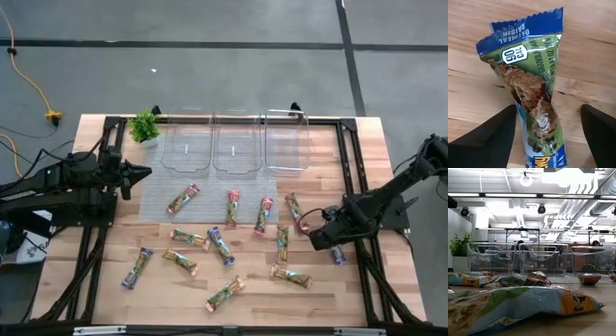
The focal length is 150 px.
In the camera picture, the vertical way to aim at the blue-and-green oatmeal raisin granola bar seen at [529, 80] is up.
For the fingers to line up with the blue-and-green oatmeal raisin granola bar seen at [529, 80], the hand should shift 1.3 cm to the left.
